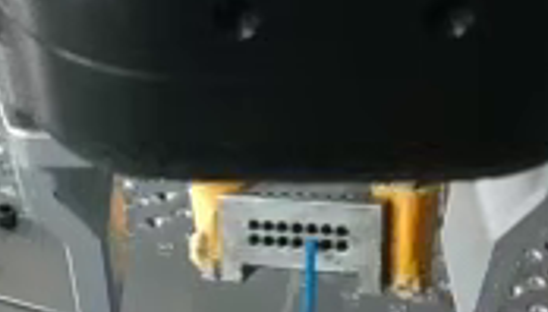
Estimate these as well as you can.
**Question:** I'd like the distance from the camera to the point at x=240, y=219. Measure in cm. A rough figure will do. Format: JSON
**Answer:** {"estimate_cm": 28}

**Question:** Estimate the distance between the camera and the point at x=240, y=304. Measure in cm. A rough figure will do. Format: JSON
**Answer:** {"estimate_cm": 38}

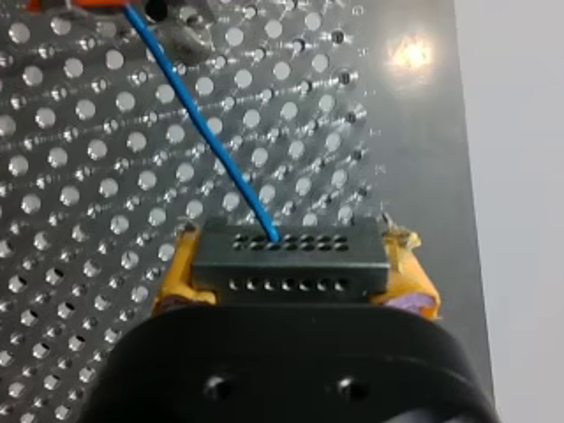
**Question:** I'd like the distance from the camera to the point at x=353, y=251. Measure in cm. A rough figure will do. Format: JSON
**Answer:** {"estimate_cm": 12}

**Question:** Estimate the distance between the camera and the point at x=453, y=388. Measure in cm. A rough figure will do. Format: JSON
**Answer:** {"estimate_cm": 7}

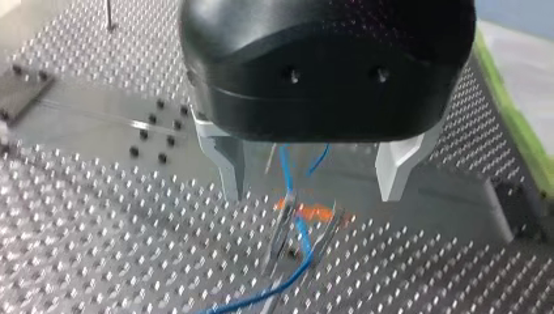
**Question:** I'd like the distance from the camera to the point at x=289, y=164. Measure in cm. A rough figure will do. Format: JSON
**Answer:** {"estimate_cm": 48}

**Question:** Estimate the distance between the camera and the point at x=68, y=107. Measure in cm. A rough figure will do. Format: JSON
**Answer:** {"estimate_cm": 46}

